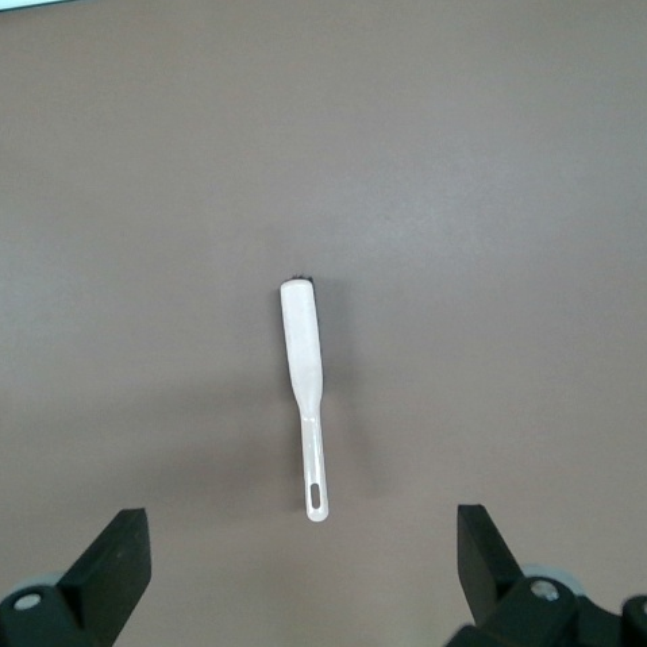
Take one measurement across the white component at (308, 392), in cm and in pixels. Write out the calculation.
True size ≈ 28.3 cm
Endpoints: (295, 280), (323, 519)
Apparent size = √((323 − 295)² + (519 − 280)²) = 241 px
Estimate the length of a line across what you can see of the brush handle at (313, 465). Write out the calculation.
True size ≈ 12.3 cm
Endpoints: (311, 417), (317, 520)
Apparent size = √((317 − 311)² + (520 − 417)²) = 103 px
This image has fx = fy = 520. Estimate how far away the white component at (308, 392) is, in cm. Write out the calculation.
Distance = focal length × true size ÷ apparent size = 520 × 28.3 ÷ 241 = 61.1 cm
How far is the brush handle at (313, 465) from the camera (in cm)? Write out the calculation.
Distance = focal length × true size ÷ apparent size = 520 × 12.3 ÷ 103 = 62.1 cm
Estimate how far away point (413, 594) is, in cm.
67.5
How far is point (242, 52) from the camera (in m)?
0.618
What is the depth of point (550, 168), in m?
0.625
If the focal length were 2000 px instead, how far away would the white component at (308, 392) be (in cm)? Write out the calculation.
Distance = focal length × true size ÷ apparent size = 2000 × 28.3 ÷ 241 = 234.9 cm
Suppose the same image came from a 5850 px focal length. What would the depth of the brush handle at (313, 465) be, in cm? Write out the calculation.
Distance = focal length × true size ÷ apparent size = 5850 × 12.3 ÷ 103 = 698.6 cm
